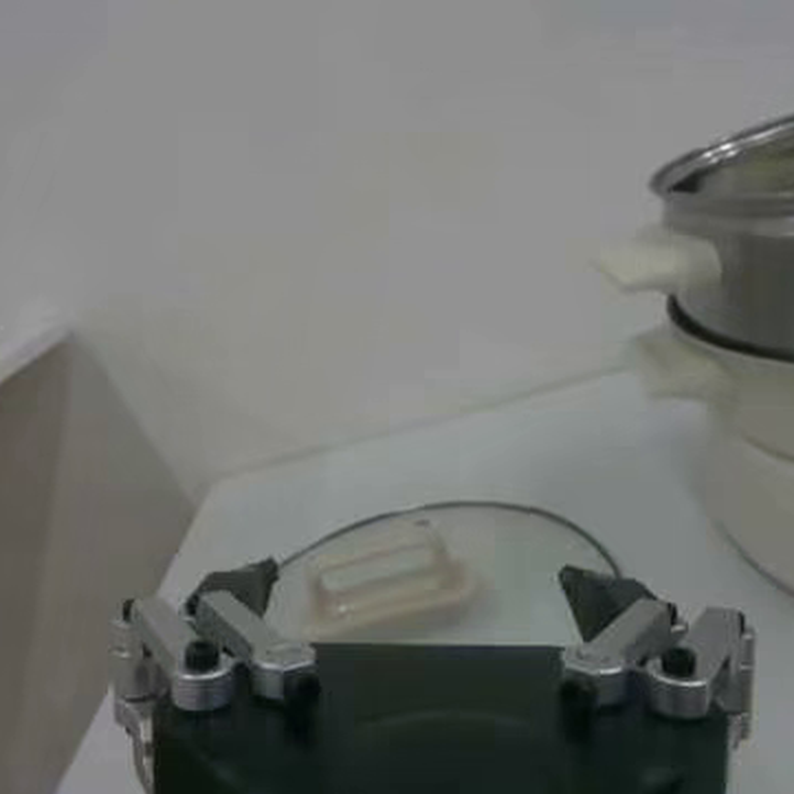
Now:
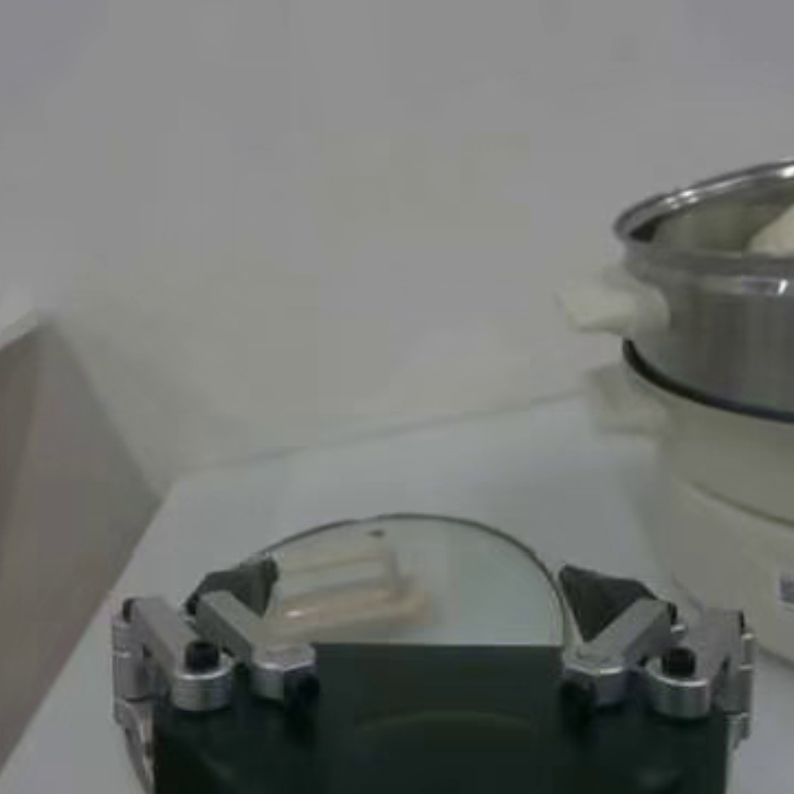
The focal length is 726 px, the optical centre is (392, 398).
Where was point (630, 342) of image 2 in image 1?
[675, 301]
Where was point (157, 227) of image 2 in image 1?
[174, 230]
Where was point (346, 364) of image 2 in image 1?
[375, 354]
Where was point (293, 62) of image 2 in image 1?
[300, 50]
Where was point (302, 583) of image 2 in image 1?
[348, 578]
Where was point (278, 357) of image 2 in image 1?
[305, 352]
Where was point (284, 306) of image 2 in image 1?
[308, 300]
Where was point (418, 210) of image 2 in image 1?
[438, 191]
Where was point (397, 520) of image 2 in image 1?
[442, 508]
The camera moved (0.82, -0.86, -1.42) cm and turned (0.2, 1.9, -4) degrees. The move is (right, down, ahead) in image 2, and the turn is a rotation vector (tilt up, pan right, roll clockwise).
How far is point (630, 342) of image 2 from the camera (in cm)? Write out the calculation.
In image 1: (675, 301)
Lens distortion: small
Corrected for the turn = (675, 301) rotated by (-0.2, -1.9, 4) degrees = (653, 324)
Shift in x = 653 − 630 = 23 px
Pixels from centre = 653 − 392 = 261 px
Depth = (focal length × move right − pixels from centre × move ahead) ÷ shift = (726 × 0.82 − 261 × (-1.42)) ÷ 23 = (595.32 − (-370.62)) ÷ 23 = 965.94 ÷ 23 = 42.0 cm
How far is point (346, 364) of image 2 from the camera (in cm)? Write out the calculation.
In image 1: (375, 354)
Lens distortion: small
Corrected for the turn = (375, 354) rotated by (-0.2, -1.9, 4) degrees = (354, 355)
Shift in y = 355 − 364 = -9 px, too small to triangulate
Depth ≈ 72.4 cm
